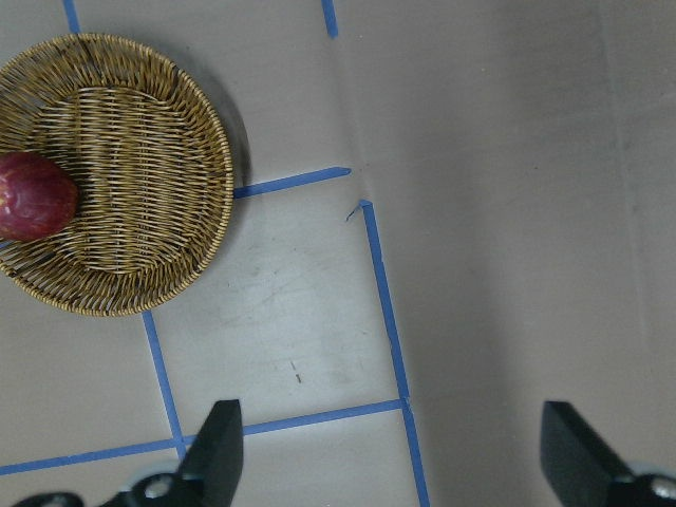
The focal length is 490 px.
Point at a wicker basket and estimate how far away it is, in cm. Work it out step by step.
Pixel: (97, 102)
Edges: (116, 36), (116, 315)
Apparent size = 315 - 36 = 279 px
Physical size ≈ 24.1 cm
Distance = focal length * physical size / apparent size = 490 * 24.1 / 279 = 42.3 cm
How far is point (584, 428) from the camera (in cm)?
11.9
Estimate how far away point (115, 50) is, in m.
0.42
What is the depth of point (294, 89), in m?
0.45
